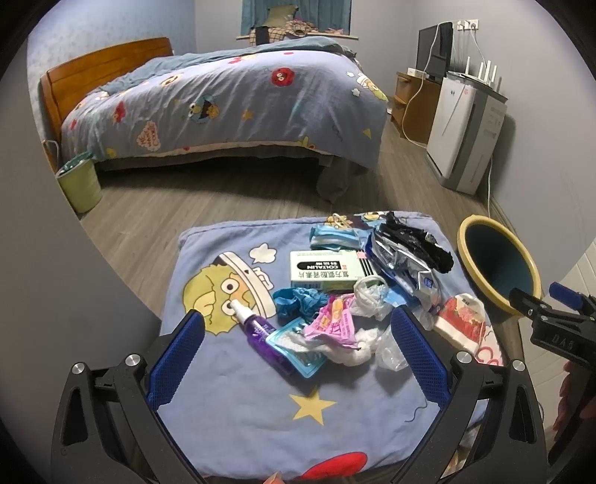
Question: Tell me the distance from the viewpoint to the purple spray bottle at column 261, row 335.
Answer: Depth: 26.2 cm.

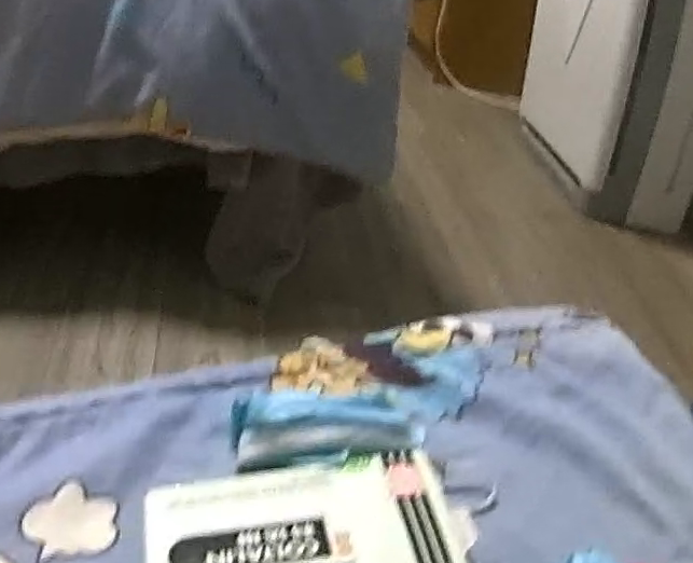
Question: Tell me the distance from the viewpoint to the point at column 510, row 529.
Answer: Depth: 30.0 cm.

